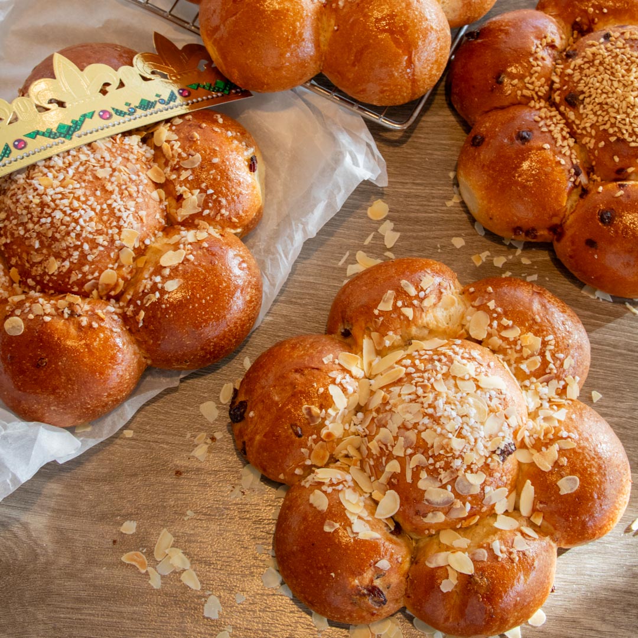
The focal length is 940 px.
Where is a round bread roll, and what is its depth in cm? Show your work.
Location: (446, 436)
Edge pixels: (427, 533), (465, 342)
Size in the image = sqrt((465 - 427)**2 + (533 - 342)**2) = 195 px
Real size ~ 10.0 cm
Depth = focal length * real size / size in the image = 940 * 10.0 / 195 = 48.2 cm
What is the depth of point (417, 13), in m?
0.516
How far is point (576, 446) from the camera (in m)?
0.490
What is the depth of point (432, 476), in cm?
47.4
